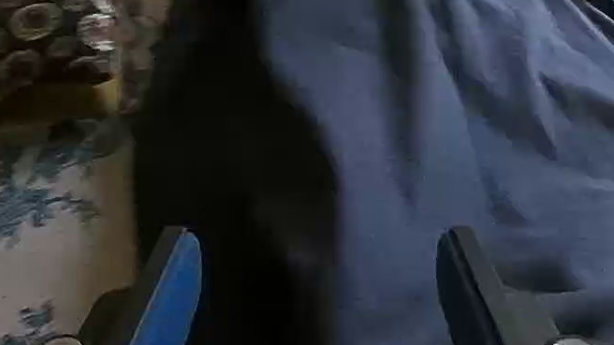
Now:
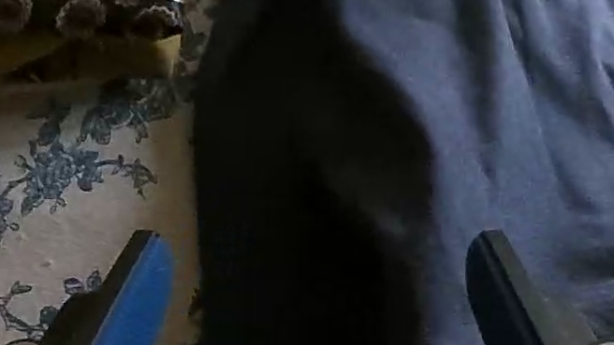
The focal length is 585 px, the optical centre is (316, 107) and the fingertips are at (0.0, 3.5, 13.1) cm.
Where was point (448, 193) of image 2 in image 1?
[363, 218]
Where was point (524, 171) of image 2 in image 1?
[449, 190]
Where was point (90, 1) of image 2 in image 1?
[28, 54]
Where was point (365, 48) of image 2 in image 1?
[287, 80]
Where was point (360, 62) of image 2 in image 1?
[282, 94]
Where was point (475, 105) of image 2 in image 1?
[397, 128]
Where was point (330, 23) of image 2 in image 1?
[259, 57]
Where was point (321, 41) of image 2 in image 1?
[255, 73]
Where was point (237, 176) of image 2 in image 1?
[170, 209]
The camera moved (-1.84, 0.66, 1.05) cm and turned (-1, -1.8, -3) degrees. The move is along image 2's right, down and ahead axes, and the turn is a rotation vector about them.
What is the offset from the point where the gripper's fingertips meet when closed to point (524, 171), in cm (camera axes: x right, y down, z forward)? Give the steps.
In image 1: (449, 190)
Lens distortion: too large to triangulate
Depth ≈ 18.1 cm
Right of the camera ≈ 6.8 cm
Down from the camera ≈ 2.1 cm
From the fingertips = (right, down, depth) - fingertips = (6.8, 2.1, 18.1) - (0.0, 3.5, 13.1) = (6.8, -1.4, 5.0) cm
Between the fingers? no
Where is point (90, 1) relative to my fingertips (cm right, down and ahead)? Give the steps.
In image 1: (28, 54)
Lens distortion: too large to triangulate
Depth ≈ 15.5 cm
Right of the camera ≈ -6.4 cm
Down from the camera ≈ -3.0 cm
From the fingertips = (right, down, depth) - fingertips = (-6.4, -3.0, 15.5) - (0.0, 3.5, 13.1) = (-6.4, -6.5, 2.4) cm
Between the fingers? no
